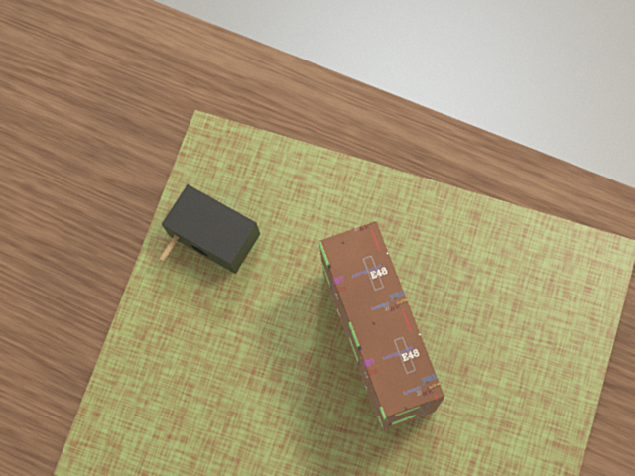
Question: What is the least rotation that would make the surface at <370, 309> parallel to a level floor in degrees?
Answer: 0

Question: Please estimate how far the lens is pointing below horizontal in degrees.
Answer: 74

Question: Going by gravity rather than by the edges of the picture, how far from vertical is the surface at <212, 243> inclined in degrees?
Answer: 90

